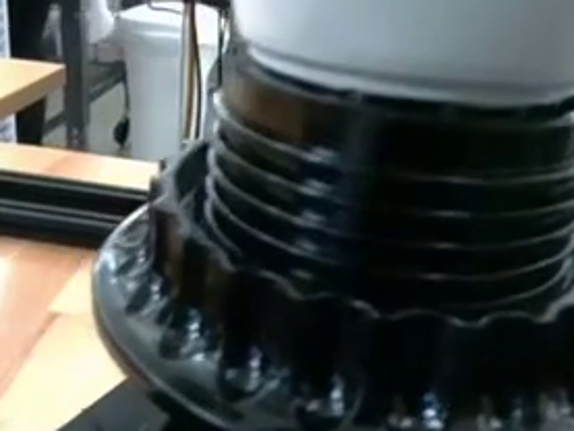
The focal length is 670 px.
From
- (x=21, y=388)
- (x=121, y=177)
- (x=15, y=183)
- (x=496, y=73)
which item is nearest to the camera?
(x=496, y=73)

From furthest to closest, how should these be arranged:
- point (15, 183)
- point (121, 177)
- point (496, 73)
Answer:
point (121, 177)
point (15, 183)
point (496, 73)

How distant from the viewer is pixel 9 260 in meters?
0.456

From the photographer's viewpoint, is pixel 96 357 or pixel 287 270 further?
pixel 96 357

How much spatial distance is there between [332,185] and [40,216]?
0.462 metres

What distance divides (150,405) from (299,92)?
0.130 ft

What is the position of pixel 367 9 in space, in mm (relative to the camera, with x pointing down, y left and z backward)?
(-17, -7, -57)

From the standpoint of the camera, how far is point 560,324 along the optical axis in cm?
6.1

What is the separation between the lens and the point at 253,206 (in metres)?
0.064

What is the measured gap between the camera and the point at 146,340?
6.5cm

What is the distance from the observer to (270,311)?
61 millimetres

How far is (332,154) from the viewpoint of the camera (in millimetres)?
59

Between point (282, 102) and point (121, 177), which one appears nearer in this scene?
point (282, 102)

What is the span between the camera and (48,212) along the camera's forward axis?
0.492 m

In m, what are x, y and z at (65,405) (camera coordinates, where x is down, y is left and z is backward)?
(0.097, 0.113, -0.335)

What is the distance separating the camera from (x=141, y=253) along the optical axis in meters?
0.074

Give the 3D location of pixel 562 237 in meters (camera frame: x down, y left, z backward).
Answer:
(0.002, -0.026, -0.064)

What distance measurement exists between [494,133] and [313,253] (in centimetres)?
1.9

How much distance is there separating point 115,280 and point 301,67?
0.031m

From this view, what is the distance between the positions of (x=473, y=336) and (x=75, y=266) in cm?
43.4

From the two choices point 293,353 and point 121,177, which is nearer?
point 293,353

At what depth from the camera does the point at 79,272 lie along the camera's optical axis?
0.451 meters

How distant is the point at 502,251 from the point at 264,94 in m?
0.026
